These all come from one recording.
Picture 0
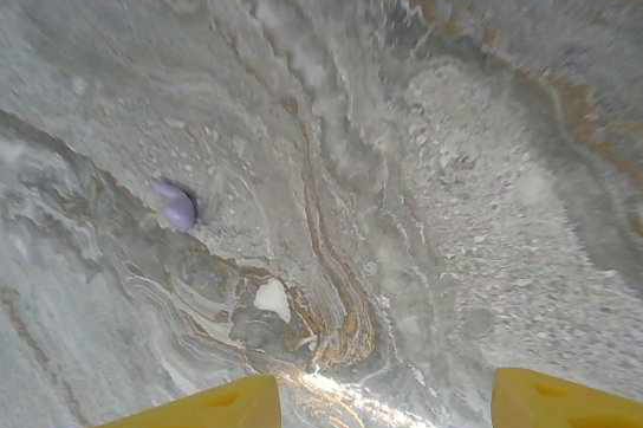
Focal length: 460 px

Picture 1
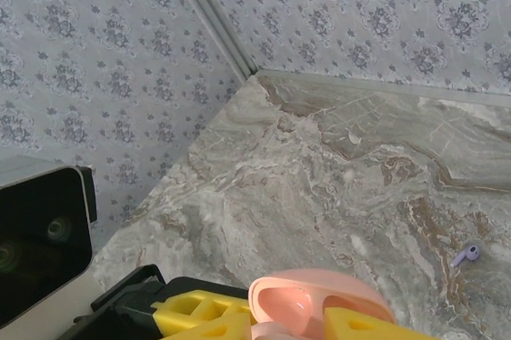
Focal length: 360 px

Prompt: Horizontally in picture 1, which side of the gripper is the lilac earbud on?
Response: Right.

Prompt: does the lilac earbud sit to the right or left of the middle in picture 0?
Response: Left.

